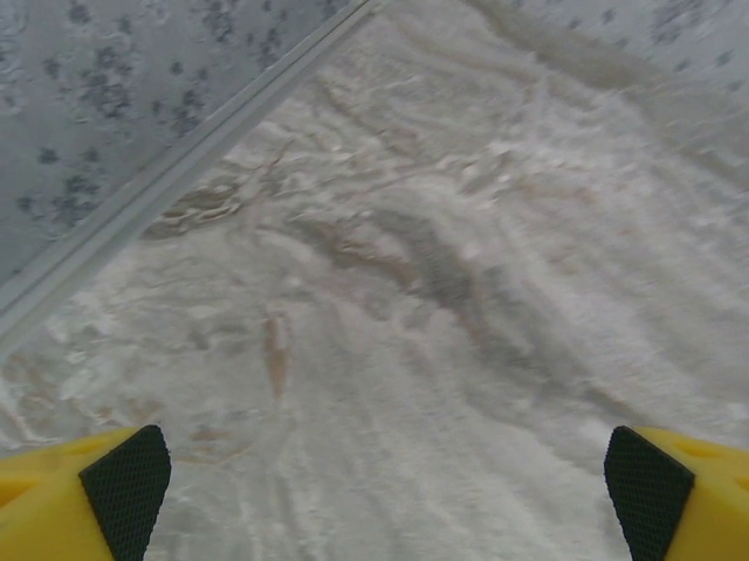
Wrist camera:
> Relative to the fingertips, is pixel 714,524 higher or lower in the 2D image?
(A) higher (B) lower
(B) lower
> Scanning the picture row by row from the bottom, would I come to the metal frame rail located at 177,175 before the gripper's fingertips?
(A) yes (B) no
(B) no
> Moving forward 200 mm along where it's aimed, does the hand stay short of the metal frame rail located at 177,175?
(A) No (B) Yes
(B) Yes
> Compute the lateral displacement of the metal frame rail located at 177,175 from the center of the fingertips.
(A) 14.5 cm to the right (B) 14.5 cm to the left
(B) 14.5 cm to the left
